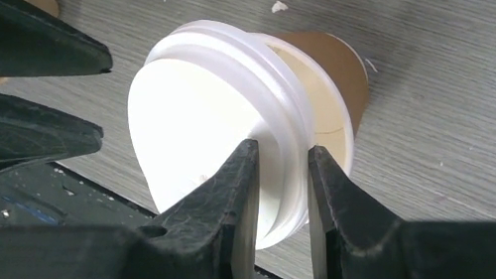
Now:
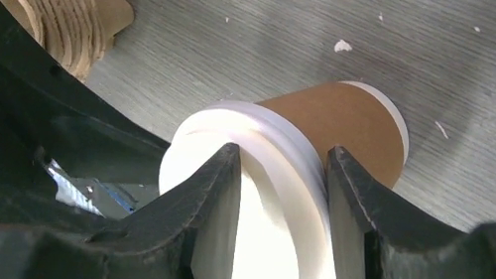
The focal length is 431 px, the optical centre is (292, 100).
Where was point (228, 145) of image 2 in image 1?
moved
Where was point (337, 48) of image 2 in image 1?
[274, 9]
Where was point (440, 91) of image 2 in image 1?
[367, 32]
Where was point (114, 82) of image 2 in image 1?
[35, 86]
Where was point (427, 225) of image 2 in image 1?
on the gripper
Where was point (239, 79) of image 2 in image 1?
hidden
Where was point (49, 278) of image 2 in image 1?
on the gripper
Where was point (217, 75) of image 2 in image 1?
hidden
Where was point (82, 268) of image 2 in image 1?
on the gripper
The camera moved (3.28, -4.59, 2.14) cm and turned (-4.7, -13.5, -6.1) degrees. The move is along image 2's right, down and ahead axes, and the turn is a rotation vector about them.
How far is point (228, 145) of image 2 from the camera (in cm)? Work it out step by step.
In image 1: it moved, so can't triangulate
Estimated depth: about 13.9 cm
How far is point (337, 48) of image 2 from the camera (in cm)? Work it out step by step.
In image 1: (274, 9)
Lens distortion: small
With the camera's turn undone = (274, 9) rotated by (4.7, 13.5, 6.1) degrees = (389, -27)
Parallax in y = -27 - 48 = -75 px
Pixels from centre = -27 - 100 = -127 px
Depth = (focal length * move down - pixels from centre * move ahead) / parallax = (431 * (-4.59) - (-127) * 2.14) / (-75) = (-1978.29 - (-271.78)) / (-75) = -1706.51 / (-75) = 22.8 cm
